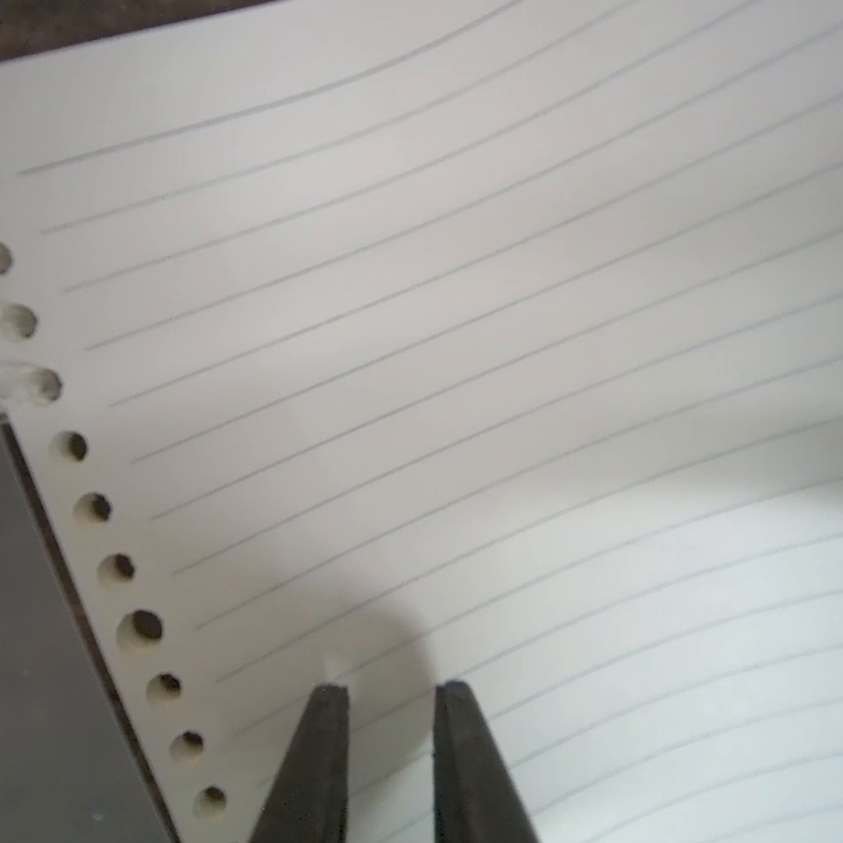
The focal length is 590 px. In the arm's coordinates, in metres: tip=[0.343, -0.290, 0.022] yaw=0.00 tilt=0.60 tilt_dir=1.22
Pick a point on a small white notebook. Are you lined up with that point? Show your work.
Small white notebook: pixel (626, 291)
Spot straight below the gripper: (379, 697)
Gap right in the picture ≈ 0.038 m
Gap up in the picture ≈ 0.064 m
Picture right, in the arm's axes = (cos(yaw), sin(yaw)) = (cos(0.00), sin(0.00)) = (1.000, 0.000)
Picture up, in the arm's axes = (-sin(yaw), cos(yaw)) = (0.000, 1.000)
Move = gap right * picture right + gap up * picture up = 0.038 * (1.000, 0.000) + 0.064 * (0.000, 1.000) = (0.038, 0.064) m
Goal = tip + move = (0.343, -0.290) + (0.038, 0.064) = (0.381, -0.226) m
Distance to move = sqrt(0.038^2 + 0.064^2) = 0.074 m
Lined up (within 0.02 m)? 0.074 >= 0.02, so no
